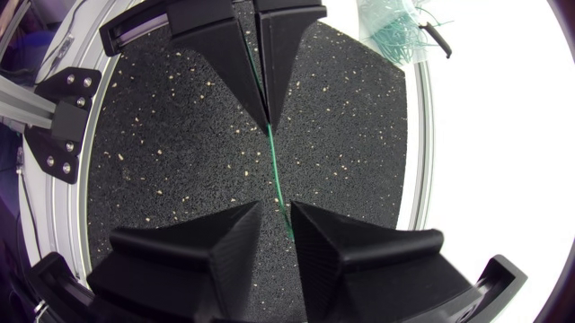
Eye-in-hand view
[INFO] the surface at (153, 100) depth from viewpoint: 23.6 cm
[INFO] depth to the surface at (421, 173): 43.7 cm
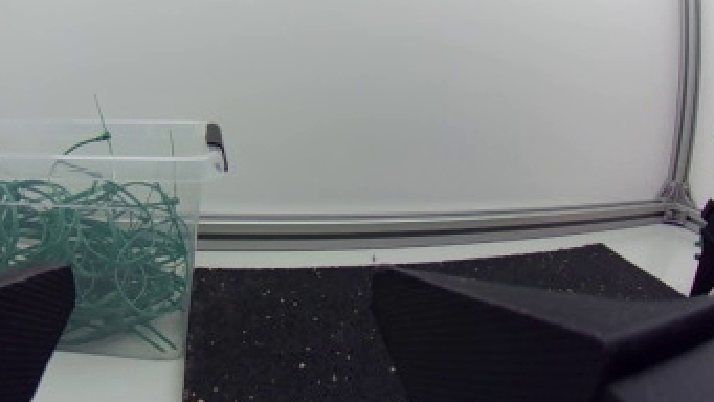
[INFO] the surface at (285, 63) depth from viewpoint: 59.3 cm
[INFO] depth to the surface at (258, 342): 38.4 cm
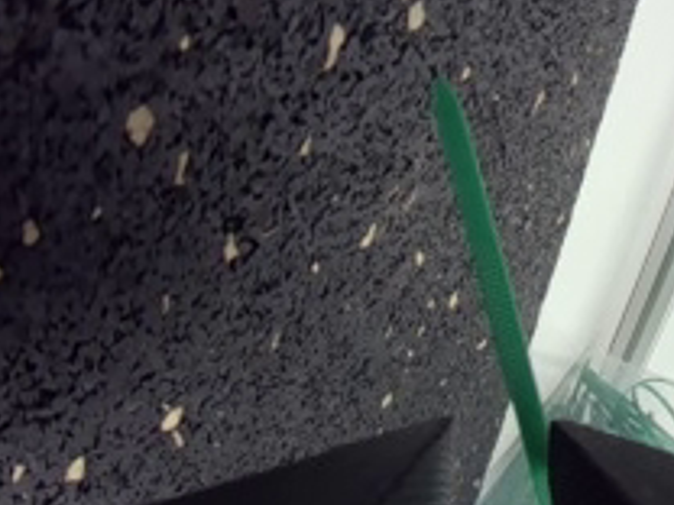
[INFO] the surface at (234, 435) depth from viewpoint: 15.0 cm
[INFO] depth to the surface at (147, 364): 11.7 cm
